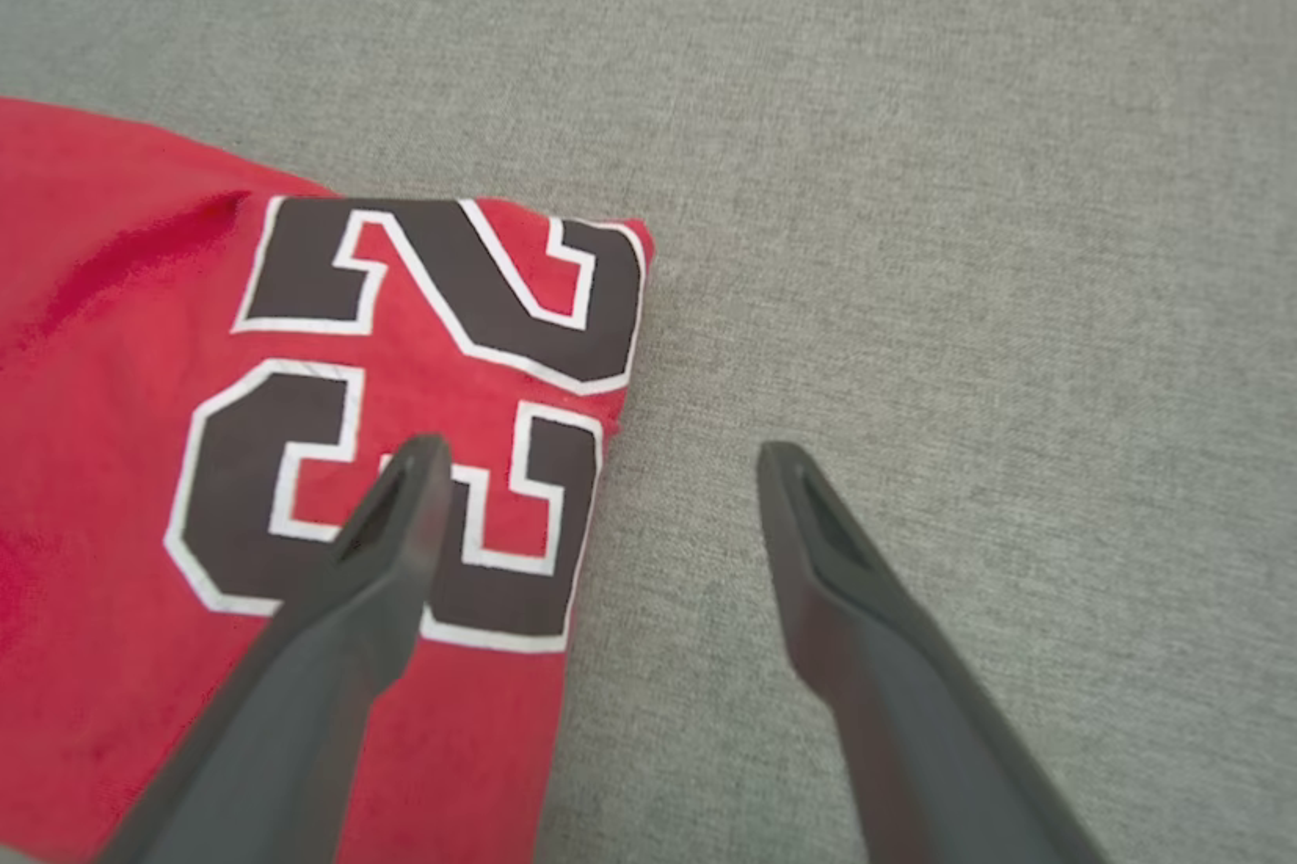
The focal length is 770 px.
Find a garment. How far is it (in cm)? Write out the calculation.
Pixel: (41, 453)
Edge pixels: (28, 854), (171, 133)
Span in the image = sqrt((171 - 28)^2 + (854 - 133)^2) = 735 px
Real span ≈ 15.9 cm
Distance from the camera = focal length * real span / span in the image = 770 * 15.9 / 735 = 16.7 cm
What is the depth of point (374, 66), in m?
0.230
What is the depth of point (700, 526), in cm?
16.4
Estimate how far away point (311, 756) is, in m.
0.065
